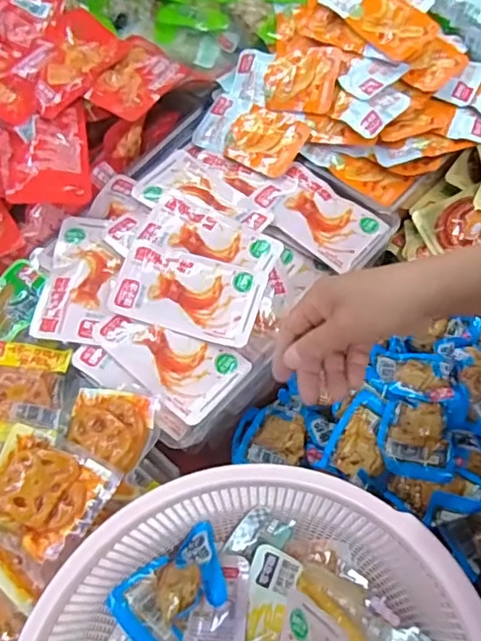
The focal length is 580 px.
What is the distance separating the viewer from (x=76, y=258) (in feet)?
1.765

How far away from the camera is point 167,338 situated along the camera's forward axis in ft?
1.626

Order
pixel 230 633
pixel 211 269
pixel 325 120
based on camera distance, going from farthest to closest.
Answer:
pixel 325 120 → pixel 211 269 → pixel 230 633

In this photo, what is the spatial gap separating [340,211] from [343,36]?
18.4 centimetres

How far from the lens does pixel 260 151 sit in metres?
0.584

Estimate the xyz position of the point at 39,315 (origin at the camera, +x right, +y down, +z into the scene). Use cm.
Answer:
(-17.5, -0.4, 51.4)

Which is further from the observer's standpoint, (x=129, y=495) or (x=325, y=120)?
(x=325, y=120)

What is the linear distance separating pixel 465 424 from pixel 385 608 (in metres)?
0.181

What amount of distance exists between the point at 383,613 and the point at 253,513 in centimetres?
12.5

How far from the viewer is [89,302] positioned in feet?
1.698

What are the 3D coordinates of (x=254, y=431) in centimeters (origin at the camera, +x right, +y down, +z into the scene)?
(1.3, 10.5, 53.7)

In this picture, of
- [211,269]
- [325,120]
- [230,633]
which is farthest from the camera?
[325,120]

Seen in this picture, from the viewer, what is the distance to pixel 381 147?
573 mm

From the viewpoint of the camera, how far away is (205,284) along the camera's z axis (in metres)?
0.511

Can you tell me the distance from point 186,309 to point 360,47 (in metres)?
0.323

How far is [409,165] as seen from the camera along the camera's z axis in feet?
1.885

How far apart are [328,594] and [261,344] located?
0.683 feet

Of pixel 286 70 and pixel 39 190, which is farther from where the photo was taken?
pixel 286 70

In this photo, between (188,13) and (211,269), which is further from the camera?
(188,13)

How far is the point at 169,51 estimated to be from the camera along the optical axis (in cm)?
63.8

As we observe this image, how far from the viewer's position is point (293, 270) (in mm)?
545

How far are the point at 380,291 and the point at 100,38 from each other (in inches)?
15.96

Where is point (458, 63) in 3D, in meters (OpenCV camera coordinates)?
(0.223, -0.262, 0.582)
